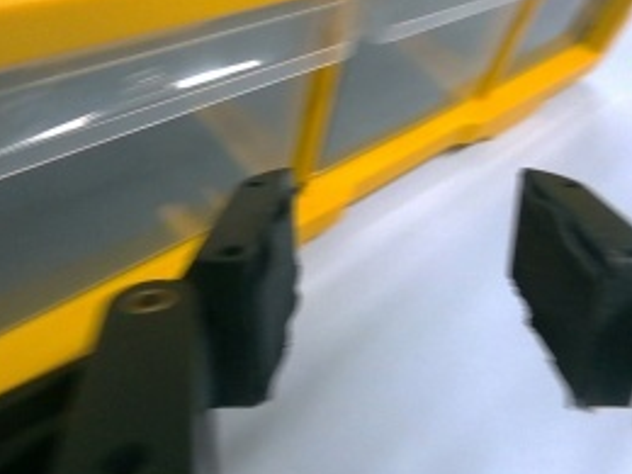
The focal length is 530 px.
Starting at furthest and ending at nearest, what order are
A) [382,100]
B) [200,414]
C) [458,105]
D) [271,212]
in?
[458,105] > [382,100] > [271,212] > [200,414]

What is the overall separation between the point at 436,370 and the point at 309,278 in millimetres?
60

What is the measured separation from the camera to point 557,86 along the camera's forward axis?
0.299 metres

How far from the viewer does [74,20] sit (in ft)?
0.311

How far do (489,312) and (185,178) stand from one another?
13.3 cm

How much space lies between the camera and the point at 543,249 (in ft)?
0.302

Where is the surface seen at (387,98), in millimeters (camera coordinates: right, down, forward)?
(29, -55, 206)

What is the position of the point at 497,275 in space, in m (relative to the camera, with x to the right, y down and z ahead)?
(0.080, 0.017, 0.227)

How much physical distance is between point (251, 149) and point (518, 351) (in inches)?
5.13

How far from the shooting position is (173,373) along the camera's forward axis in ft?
0.214

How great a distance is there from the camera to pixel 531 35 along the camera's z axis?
0.260m

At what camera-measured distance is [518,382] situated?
7.72 inches

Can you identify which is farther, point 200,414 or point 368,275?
point 368,275

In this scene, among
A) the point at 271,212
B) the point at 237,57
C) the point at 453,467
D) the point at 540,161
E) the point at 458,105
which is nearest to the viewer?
the point at 271,212

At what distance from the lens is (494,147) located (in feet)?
0.931

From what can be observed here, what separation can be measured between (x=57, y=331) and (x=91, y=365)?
9.7 cm

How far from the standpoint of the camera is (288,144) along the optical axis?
0.177m

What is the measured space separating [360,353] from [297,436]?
0.038 metres

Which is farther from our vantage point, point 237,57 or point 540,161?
point 540,161

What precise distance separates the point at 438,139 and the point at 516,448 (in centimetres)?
13.8

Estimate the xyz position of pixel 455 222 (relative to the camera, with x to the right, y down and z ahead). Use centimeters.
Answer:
(6.6, -0.7, 24.4)

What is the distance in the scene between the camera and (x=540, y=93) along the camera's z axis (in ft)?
0.938

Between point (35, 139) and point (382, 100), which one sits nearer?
point (35, 139)
